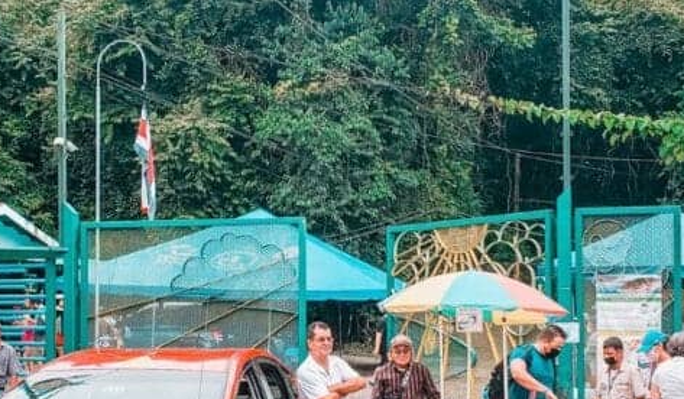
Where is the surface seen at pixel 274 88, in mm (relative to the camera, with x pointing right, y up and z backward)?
(-1900, 3056, -30702)

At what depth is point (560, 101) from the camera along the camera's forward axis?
36.0m

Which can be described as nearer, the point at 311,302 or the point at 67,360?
the point at 67,360

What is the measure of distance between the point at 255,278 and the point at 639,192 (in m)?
27.9

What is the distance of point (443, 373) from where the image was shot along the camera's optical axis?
12759 mm

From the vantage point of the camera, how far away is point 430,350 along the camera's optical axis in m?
13.1

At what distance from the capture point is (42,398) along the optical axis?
6.82m

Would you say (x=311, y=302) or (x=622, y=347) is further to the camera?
(x=311, y=302)

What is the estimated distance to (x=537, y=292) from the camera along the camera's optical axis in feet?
34.7

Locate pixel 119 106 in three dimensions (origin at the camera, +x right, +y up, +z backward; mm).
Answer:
(-6466, 2684, -31855)

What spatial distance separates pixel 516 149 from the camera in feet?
124

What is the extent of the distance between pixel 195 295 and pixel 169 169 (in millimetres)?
17612

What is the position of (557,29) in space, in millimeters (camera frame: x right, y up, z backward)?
(6789, 5319, -35058)

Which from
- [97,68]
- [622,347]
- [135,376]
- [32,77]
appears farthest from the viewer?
[32,77]

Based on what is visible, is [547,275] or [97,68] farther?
[97,68]

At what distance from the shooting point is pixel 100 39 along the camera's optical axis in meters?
31.4

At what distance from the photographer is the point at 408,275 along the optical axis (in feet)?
44.5

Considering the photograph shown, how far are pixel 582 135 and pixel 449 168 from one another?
734 cm

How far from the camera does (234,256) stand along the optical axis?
12.8m

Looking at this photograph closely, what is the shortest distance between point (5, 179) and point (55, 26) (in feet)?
15.4

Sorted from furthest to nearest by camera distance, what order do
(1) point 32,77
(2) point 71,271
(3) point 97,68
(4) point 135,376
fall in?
1. (1) point 32,77
2. (3) point 97,68
3. (2) point 71,271
4. (4) point 135,376

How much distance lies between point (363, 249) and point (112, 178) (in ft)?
26.7

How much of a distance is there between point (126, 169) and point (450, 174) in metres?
9.71
